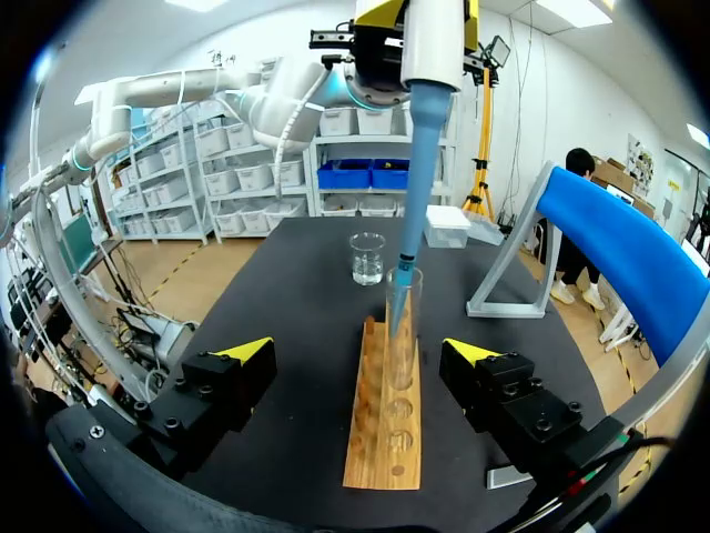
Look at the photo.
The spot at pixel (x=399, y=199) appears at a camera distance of 214.9 centimeters.
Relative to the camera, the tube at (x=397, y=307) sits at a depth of 13.3 centimeters.
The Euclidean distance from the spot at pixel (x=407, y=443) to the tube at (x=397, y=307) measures 11.9 centimeters.
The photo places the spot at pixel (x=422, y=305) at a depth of 39.5 centimeters.
